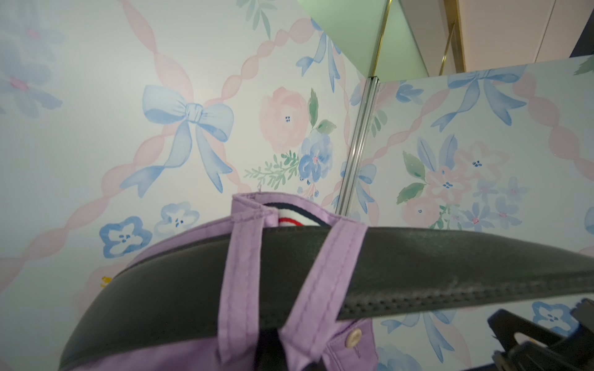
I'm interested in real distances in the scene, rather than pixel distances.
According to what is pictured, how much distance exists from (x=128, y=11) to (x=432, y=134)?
2.223 ft

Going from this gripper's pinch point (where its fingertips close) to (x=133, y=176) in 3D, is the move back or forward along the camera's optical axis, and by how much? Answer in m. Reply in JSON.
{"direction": "forward", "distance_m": 0.206}

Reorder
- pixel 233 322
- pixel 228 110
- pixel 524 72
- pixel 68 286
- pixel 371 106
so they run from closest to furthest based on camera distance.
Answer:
pixel 233 322, pixel 68 286, pixel 228 110, pixel 524 72, pixel 371 106

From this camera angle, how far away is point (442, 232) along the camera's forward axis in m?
0.082

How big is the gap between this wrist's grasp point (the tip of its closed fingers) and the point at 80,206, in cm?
32.5

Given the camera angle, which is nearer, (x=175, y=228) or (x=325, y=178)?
(x=175, y=228)

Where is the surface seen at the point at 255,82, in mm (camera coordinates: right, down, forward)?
(-74, -196, 408)

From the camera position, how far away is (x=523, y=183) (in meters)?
0.452

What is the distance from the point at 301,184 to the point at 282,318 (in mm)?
514

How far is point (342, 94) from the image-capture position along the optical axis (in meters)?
0.621

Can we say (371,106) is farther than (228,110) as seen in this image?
Yes

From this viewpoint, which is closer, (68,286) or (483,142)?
(68,286)

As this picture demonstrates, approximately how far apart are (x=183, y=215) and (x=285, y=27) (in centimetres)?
40.4

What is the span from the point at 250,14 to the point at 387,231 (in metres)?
0.441

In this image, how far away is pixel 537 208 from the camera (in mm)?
435

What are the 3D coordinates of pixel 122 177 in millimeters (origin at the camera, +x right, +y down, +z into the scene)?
(-239, -16, 292)

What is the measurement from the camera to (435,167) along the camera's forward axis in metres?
0.566

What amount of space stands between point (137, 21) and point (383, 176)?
2.125ft

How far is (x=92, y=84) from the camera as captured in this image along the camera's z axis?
0.832 feet

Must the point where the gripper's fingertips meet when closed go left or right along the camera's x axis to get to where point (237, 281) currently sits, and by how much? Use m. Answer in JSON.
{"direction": "left", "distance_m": 0.019}

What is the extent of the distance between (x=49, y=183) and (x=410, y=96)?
2.575ft

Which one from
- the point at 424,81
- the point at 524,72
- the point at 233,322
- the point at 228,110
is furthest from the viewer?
the point at 424,81

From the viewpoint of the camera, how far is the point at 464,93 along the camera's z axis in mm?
533

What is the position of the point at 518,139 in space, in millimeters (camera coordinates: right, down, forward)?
(504, -104, 463)

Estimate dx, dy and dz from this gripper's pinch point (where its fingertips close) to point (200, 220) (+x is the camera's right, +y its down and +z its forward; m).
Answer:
(-0.172, 0.006, 0.293)

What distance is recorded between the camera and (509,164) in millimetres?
468

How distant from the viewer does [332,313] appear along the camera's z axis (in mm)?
63
